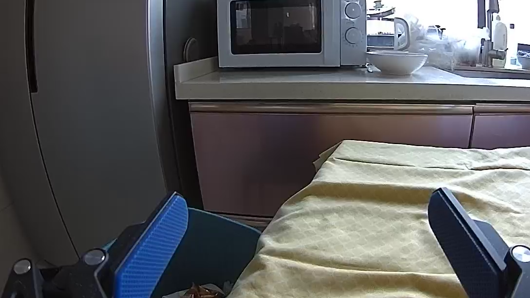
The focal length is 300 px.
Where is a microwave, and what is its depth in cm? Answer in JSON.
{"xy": [275, 25], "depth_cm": 85.9}
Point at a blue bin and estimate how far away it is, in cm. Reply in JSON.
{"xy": [216, 249], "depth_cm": 38.6}
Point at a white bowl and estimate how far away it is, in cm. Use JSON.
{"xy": [391, 62], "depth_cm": 81.0}
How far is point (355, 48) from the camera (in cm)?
86.5
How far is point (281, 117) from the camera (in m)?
0.704
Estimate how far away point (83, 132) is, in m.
0.648
